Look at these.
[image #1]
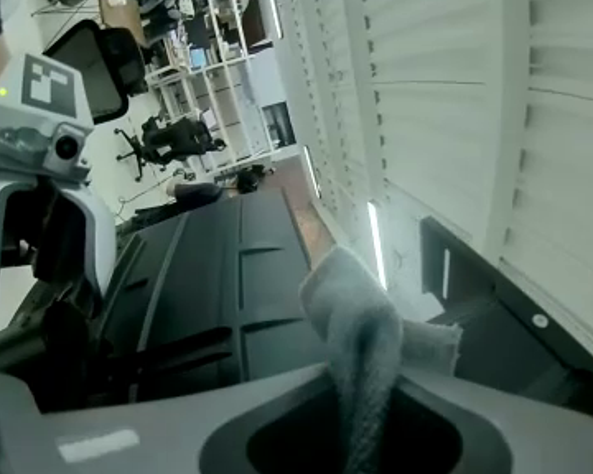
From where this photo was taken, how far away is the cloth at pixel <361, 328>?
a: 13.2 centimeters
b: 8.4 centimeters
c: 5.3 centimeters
b

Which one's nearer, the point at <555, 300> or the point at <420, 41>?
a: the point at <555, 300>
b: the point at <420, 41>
a

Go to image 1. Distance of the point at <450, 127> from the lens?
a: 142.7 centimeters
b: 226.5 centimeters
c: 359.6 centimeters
a

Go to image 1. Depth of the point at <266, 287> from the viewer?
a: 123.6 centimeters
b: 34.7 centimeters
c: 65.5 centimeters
b

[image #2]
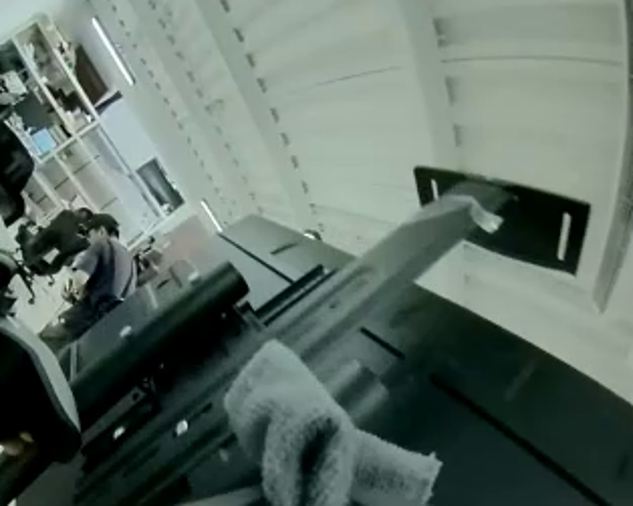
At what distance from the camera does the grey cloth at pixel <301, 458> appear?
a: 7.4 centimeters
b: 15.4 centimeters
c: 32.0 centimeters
a

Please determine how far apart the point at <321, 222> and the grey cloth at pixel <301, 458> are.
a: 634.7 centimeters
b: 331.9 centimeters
b

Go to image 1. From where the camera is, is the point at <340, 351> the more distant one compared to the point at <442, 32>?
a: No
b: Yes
a

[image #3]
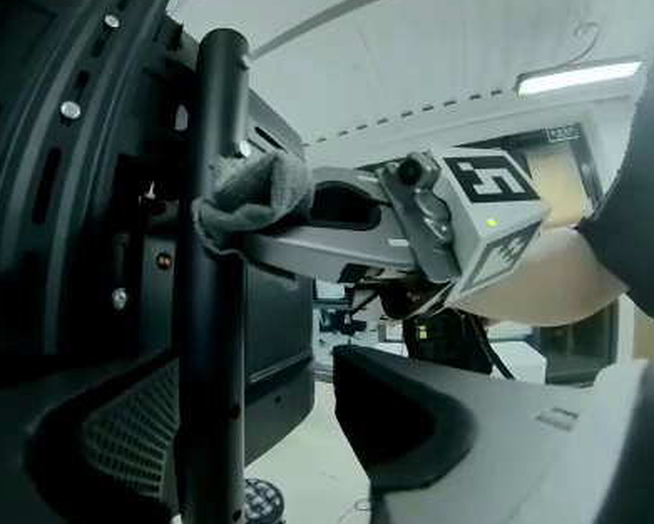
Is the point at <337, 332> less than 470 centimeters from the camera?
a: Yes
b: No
a

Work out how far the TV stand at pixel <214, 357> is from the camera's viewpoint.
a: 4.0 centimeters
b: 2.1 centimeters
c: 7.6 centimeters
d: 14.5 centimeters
d

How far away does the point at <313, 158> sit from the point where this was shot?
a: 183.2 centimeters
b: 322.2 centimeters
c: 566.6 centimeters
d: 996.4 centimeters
b

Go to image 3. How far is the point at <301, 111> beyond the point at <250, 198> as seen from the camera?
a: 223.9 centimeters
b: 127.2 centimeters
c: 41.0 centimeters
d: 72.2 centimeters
a

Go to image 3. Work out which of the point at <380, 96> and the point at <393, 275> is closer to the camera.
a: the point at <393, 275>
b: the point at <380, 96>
a

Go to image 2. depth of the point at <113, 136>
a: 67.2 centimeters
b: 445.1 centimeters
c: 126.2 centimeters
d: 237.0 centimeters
b

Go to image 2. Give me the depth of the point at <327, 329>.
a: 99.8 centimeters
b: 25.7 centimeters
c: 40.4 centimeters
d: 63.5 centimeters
b

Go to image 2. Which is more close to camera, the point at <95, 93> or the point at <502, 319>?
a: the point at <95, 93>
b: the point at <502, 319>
b

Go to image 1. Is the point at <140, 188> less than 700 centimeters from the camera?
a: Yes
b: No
a

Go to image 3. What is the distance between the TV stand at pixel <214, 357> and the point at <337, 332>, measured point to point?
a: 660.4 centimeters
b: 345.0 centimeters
b

